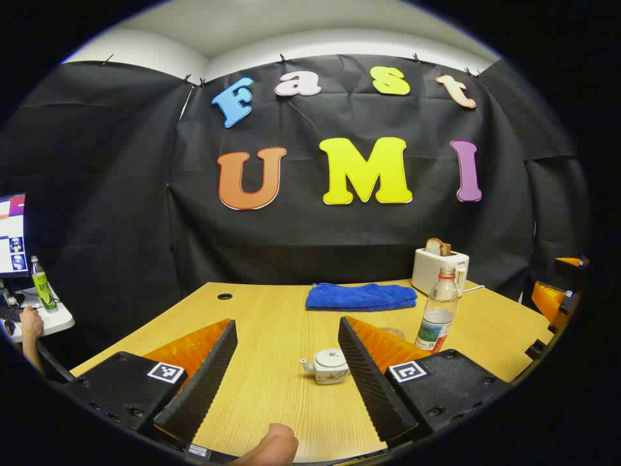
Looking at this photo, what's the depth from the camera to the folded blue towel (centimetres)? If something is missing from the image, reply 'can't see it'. 55.3 centimetres.
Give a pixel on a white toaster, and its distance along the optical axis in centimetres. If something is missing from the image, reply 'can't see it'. column 435, row 266, 54.9 centimetres
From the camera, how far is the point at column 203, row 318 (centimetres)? 44.4 centimetres.
